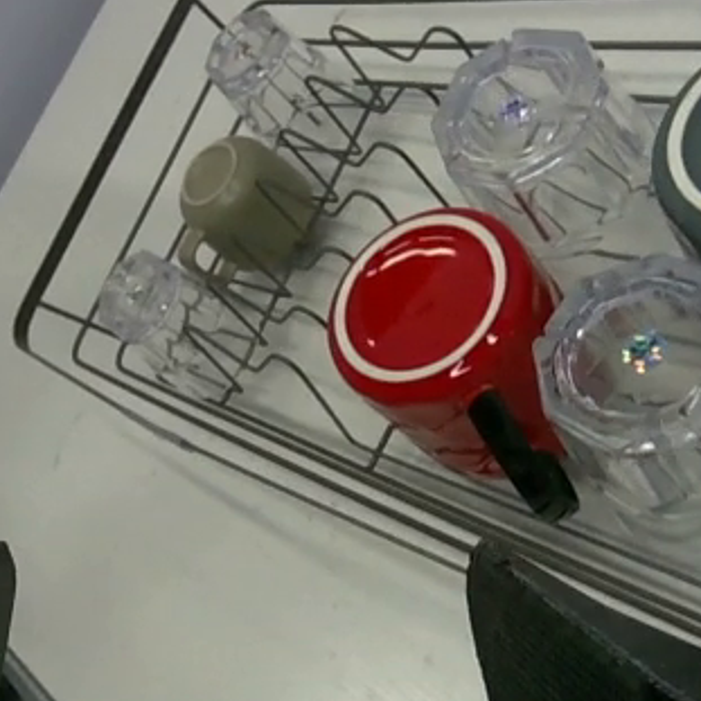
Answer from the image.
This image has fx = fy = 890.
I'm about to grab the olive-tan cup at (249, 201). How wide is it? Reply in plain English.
Around 7.2 centimeters across.

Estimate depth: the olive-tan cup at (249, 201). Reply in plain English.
That's 47.3 centimeters.

